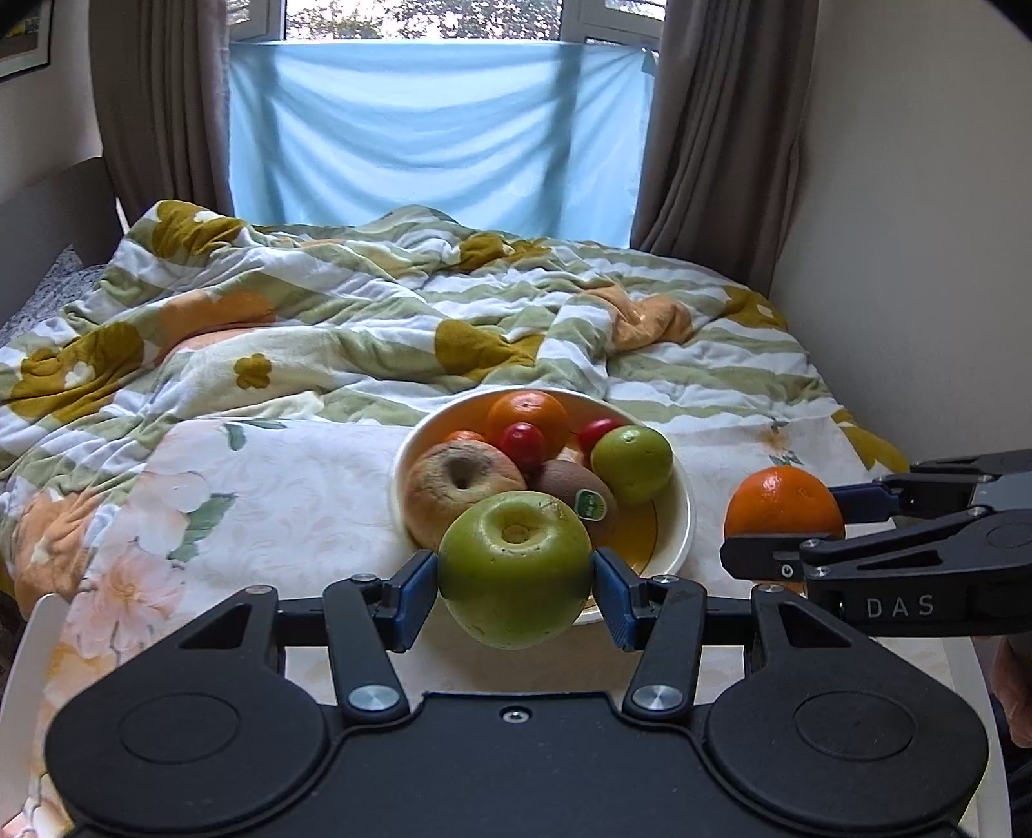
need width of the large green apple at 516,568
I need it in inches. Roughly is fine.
2 inches
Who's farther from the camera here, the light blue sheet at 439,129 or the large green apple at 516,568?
the light blue sheet
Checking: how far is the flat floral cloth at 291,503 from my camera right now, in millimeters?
314 millimeters
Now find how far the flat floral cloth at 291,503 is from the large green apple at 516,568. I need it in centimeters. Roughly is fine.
24 centimeters
